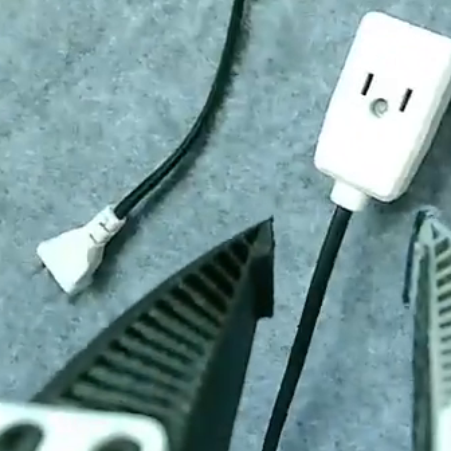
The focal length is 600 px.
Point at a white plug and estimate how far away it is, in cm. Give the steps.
Pixel: (402, 71)
Edge pixels: (349, 208), (418, 27)
Size in the image = √((418 - 349)² + (208 - 27)²) = 194 px
True size ≈ 5.7 cm
Distance from the camera = focal length · true size / size in the image = 600 · 5.7 / 194 = 17.6 cm
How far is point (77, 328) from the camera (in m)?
0.26
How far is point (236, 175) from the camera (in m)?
0.22
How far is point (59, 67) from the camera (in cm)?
23.7
